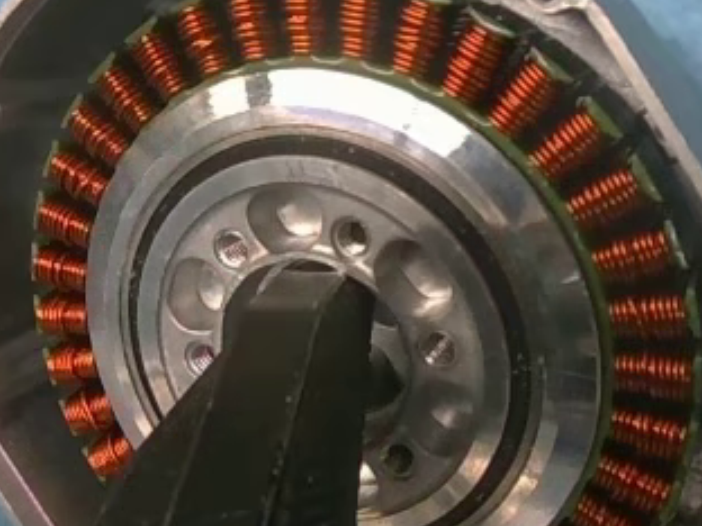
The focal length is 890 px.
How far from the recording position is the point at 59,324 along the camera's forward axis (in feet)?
0.394

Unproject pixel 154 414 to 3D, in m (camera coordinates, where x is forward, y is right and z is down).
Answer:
(0.115, -0.024, 0.019)

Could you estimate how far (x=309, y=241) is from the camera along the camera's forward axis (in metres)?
0.101

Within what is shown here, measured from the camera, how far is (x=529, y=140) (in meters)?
0.090

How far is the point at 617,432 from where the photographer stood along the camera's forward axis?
0.095 m

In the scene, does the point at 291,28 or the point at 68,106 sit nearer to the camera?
the point at 291,28

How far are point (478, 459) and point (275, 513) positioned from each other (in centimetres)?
3.9

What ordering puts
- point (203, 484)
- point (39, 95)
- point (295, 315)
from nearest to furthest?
point (203, 484)
point (295, 315)
point (39, 95)

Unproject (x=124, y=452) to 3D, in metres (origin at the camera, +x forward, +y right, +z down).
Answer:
(0.121, -0.028, 0.024)

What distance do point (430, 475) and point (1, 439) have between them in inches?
2.17

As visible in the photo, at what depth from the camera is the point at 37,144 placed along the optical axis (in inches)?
4.59

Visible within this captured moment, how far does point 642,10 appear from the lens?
109mm

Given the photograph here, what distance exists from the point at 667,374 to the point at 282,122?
0.049 meters

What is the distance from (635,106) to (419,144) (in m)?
0.022

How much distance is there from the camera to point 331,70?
0.308ft

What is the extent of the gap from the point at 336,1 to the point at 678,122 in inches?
1.50

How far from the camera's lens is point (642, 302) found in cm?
9.0

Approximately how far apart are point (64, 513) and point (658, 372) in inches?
2.99

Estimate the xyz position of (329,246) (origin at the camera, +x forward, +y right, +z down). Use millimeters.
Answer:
(100, -2, -2)

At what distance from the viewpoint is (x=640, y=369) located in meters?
0.092

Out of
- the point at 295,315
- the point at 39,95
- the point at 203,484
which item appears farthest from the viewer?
the point at 39,95

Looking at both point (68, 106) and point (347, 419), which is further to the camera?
point (68, 106)

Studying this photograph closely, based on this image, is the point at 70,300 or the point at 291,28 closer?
the point at 291,28
